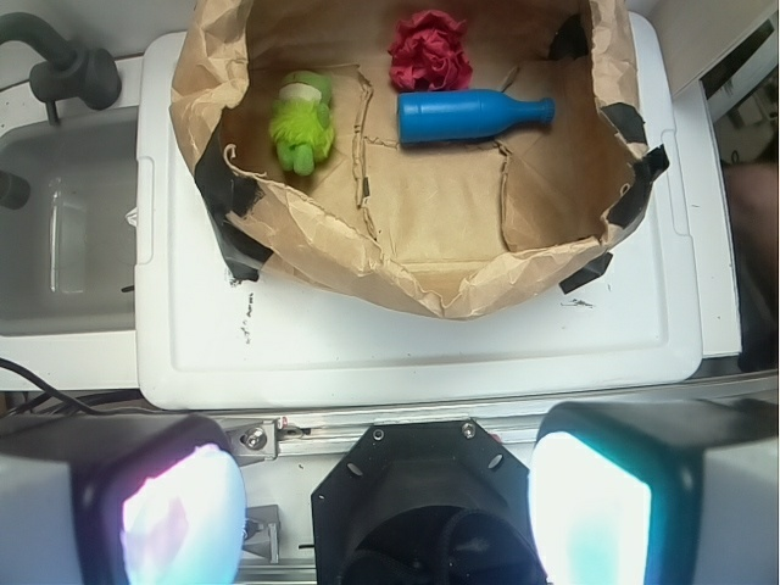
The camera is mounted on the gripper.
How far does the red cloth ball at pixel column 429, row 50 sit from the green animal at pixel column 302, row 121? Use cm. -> approximately 10.0 centimeters
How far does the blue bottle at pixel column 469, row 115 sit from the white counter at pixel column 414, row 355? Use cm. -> approximately 17.0 centimeters
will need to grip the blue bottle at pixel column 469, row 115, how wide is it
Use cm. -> approximately 3.3 centimeters
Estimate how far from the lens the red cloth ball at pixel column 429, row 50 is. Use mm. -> approximately 268 millimeters
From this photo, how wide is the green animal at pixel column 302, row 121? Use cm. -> approximately 4.2 centimeters
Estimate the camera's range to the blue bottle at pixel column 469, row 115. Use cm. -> approximately 27.1 centimeters
